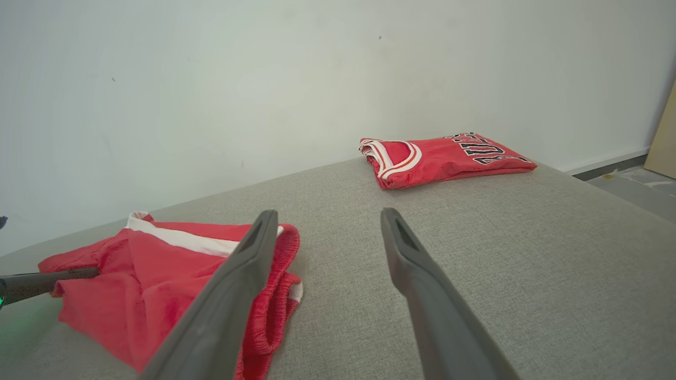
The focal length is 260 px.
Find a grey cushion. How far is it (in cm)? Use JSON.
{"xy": [555, 256], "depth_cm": 22.6}
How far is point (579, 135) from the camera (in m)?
0.77
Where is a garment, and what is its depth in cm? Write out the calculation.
Location: (416, 162)
Endpoints: (370, 163), (520, 155)
Size in pixels = sqrt((520 - 370)^2 + (163 - 155)^2) = 150 px
Actual size ≈ 21.2 cm
Distance from the camera = focal length * actual size / size in pixels = 260 * 21.2 / 150 = 36.7 cm
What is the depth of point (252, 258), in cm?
8.4
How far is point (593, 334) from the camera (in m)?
0.17
